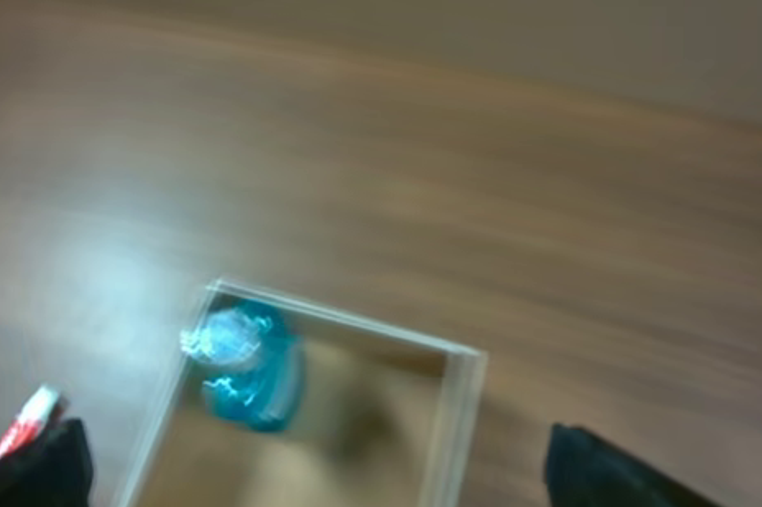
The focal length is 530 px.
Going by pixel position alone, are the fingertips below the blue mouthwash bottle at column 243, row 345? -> Yes
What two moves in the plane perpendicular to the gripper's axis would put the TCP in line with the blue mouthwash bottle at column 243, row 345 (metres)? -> Left: 0.056 metres / down: 0.121 metres
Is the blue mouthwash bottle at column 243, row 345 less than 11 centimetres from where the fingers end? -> No
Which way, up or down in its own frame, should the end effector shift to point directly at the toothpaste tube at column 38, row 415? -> Down
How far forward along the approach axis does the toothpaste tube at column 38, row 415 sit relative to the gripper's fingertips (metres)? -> Approximately 0.264 metres
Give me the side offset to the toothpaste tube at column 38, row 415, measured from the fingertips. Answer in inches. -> Left: 9.5 inches
